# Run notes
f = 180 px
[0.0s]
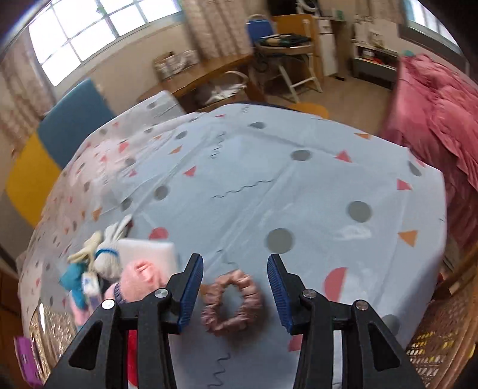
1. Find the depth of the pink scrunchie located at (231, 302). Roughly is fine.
175 mm.
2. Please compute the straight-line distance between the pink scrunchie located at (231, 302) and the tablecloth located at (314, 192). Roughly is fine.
164 mm.
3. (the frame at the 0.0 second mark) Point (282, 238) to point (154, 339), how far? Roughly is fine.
172 mm.
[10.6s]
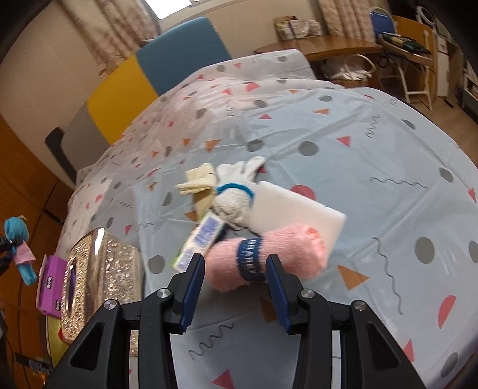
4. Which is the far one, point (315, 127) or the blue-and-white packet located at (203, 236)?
Point (315, 127).
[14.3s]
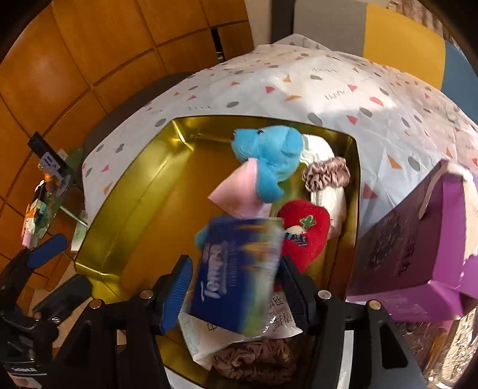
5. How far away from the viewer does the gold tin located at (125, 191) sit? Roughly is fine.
233 mm.
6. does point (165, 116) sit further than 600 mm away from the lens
No.
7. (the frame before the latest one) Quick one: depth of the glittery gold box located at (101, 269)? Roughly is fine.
175 mm.
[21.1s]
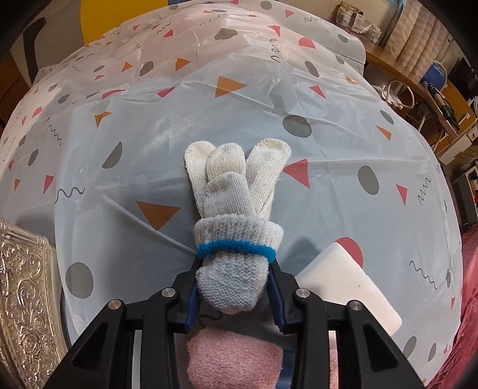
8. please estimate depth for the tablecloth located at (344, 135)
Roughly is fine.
165 mm.
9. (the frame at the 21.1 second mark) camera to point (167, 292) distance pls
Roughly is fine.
77 mm.
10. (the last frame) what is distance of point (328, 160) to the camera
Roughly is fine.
152 mm.
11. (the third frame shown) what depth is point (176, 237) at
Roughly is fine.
213 mm.
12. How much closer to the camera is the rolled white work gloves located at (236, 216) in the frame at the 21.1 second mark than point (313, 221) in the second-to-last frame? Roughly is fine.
49 mm.
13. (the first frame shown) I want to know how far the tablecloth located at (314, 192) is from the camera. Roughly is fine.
217 mm.
